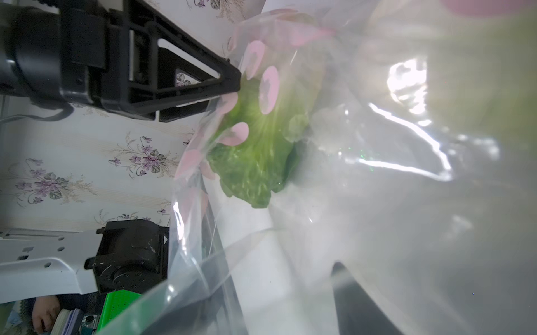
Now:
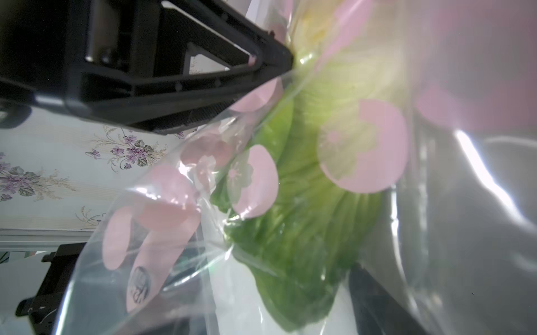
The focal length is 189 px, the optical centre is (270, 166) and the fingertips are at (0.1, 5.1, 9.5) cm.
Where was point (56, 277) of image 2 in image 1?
[107, 244]
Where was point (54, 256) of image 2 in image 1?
[104, 230]
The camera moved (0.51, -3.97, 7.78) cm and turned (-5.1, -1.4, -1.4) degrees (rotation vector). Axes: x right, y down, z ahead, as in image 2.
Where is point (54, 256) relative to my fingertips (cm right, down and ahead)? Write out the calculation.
Match in image 1: (104, 230)
Lens distortion: small
With the camera's turn undone = (104, 230) rotated by (5.1, 1.4, 1.4) degrees = (115, 207)
Parallax in x = 115 - 54 = 61 px
Pixels from centre = 115 - 270 = -155 px
Depth = (focal length × move right - pixels from centre × move ahead) / parallax = (189 × 0.51 - (-155) × 7.78) / 61 = (96.39 - (-1205.9)) / 61 = 1302.29 / 61 = 21.3 cm
Right of the camera ≈ -24.5 cm
Down from the camera ≈ 9.6 cm
Offset = (right, down, depth) - fingertips = (-24.5, 9.6, 21.3) - (0.1, 5.1, 9.5) = (-24.6, 4.5, 11.8) cm
Between the fingers? no
